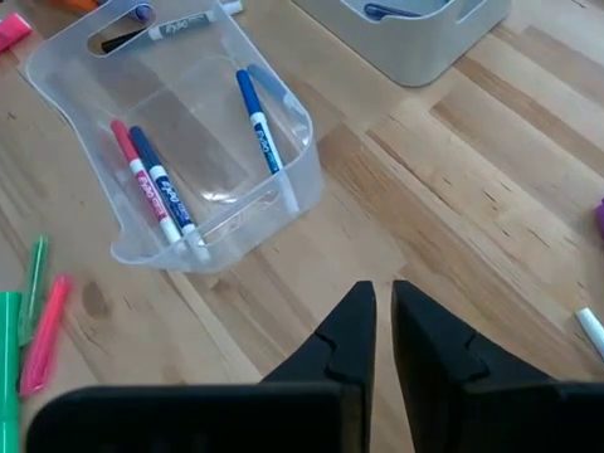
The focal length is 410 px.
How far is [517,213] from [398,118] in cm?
11.5

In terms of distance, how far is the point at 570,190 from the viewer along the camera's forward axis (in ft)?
0.872

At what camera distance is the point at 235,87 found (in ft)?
1.185

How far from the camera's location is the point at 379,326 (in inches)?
10.72

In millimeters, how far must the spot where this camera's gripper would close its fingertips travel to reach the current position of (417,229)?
188

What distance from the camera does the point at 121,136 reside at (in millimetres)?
356

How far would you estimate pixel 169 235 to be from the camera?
0.315 metres

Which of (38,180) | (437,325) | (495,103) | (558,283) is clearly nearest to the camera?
(437,325)

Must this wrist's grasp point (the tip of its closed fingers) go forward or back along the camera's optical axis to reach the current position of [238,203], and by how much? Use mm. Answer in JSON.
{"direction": "forward", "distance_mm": 126}

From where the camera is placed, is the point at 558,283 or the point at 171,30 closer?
the point at 558,283

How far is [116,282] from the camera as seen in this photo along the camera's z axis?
331 millimetres

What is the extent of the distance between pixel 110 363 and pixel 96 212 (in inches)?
4.85

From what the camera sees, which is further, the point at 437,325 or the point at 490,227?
the point at 490,227

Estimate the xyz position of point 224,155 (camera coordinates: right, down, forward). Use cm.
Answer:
(-6.2, -5.8, 34.2)

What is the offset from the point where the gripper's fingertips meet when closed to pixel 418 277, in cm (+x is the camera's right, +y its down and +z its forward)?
(5.8, 1.7, 16.8)

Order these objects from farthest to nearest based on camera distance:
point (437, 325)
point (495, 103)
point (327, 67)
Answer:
point (327, 67) > point (495, 103) > point (437, 325)

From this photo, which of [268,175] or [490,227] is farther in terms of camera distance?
[268,175]

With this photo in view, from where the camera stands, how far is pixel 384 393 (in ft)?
0.849

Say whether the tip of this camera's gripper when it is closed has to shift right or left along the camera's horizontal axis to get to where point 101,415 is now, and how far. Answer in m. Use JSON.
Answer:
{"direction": "left", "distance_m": 0.040}

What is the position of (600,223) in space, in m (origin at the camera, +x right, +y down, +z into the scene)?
(0.199, -0.002, 0.250)

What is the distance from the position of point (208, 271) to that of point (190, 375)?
0.073m

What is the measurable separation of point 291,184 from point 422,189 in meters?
0.102

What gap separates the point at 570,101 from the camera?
28.4 cm

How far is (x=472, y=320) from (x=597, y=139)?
0.528ft

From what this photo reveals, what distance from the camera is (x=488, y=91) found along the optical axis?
11.92 inches

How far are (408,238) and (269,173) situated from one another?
0.120 m

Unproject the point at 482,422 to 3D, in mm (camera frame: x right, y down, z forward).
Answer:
(22, 24, 48)
